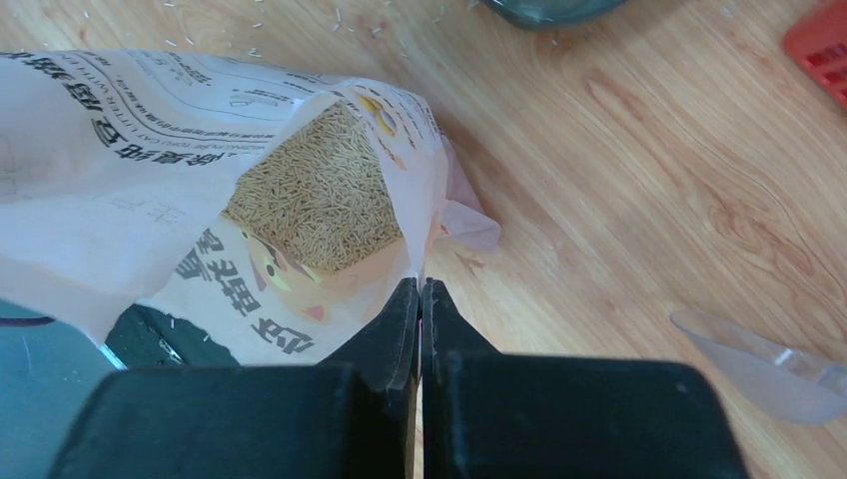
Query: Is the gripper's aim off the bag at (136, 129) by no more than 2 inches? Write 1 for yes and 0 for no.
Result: 0
